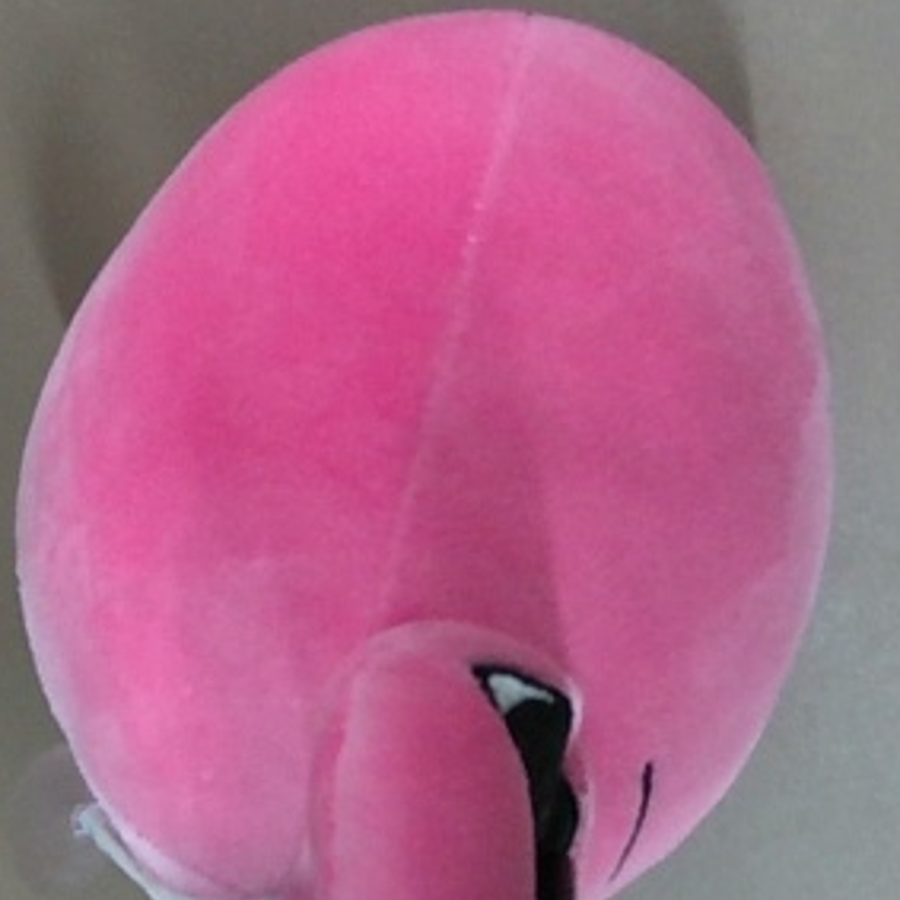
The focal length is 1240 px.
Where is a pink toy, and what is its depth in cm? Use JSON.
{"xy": [430, 434], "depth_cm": 17.1}
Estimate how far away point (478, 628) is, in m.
0.165
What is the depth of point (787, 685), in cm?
32.0
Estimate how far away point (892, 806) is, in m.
0.338
